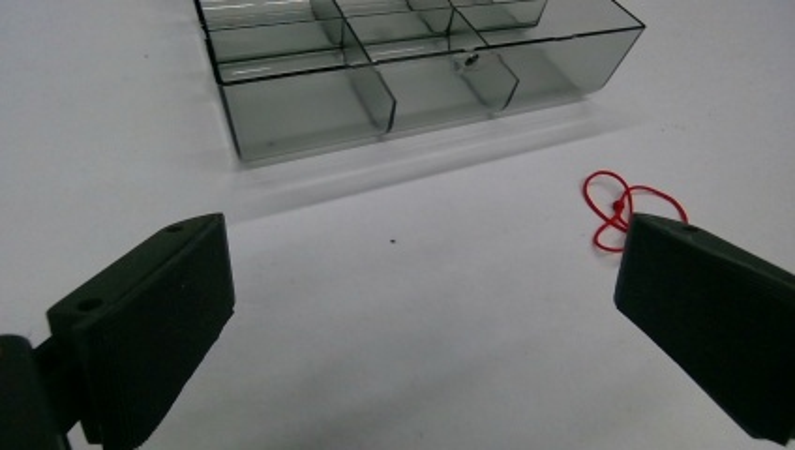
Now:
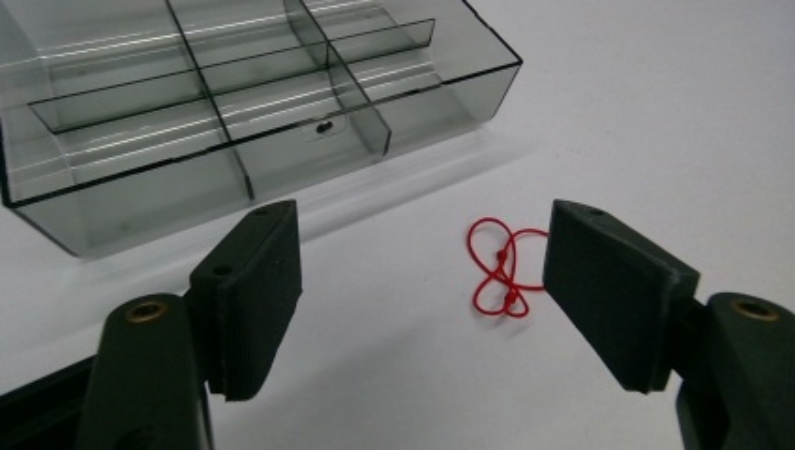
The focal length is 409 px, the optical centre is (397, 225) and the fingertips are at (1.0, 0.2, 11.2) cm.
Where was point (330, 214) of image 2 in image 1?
[454, 156]
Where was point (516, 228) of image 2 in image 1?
[631, 183]
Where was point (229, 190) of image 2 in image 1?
[359, 126]
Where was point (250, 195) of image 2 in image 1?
[387, 129]
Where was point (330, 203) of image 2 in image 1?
[453, 146]
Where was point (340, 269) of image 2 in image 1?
[465, 201]
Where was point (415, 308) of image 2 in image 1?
[539, 241]
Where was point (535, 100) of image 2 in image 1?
[636, 82]
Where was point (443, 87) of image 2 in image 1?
[574, 39]
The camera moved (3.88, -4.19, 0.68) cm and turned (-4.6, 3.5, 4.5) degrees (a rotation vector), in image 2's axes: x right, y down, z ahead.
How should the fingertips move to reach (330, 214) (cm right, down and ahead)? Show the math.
Same point in image 1: (454, 156)
Lens distortion: small
With the camera's turn undone = (454, 156) rotated by (4.6, -3.5, -4.5) degrees = (423, 119)
Disparity in y = 119 - 214 = -95 px
Pixels from centre = 119 - 225 = -106 px
Depth = (focal length * move down - pixels from centre * move ahead) / disparity = (409 * (-4.19) - (-106) * 0.68) / (-95) = (-1713.71 - (-72.08)) / (-95) = -1641.63 / (-95) = 17.3 cm
Right of the camera = (x - centre x) * depth / focal length = (330 - 397) * 17.3 / 409 = -2.8 cm
Down from the camera = (y - centre y) * depth / focal length = (214 - 225) * 17.3 / 409 = -0.5 cm
From the fingertips = (right, down, depth) - fingertips = (-2.8, -0.5, 17.3) - (1.0, 0.2, 11.2) = (-3.8, -0.7, 6.1) cm
Would the fingertips close on that exact spot? no
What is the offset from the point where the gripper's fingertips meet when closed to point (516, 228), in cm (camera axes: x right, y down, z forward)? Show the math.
Same point in image 1: (631, 183)
Lens distortion: small
With the camera's turn undone = (631, 183) rotated by (4.6, -3.5, -4.5) degrees = (597, 134)
Disparity in y = 134 - 228 = -94 px
Pixels from centre = 134 - 225 = -91 px
Depth = (focal length * move down - pixels from centre * move ahead) / disparity = (409 * (-4.19) - (-91) * 0.68) / (-94) = (-1713.71 - (-61.88)) / (-94) = -1651.83 / (-94) = 17.6 cm
Right of the camera = (x - centre x) * depth / focal length = (516 - 397) * 17.6 / 409 = 5.1 cm
Down from the camera = (y - centre y) * depth / focal length = (228 - 225) * 17.6 / 409 = 0.1 cm
From the fingertips = (right, down, depth) - fingertips = (5.1, 0.1, 17.6) - (1.0, 0.2, 11.2) = (4.1, -0.1, 6.4) cm
Would the fingertips close on that exact spot? no
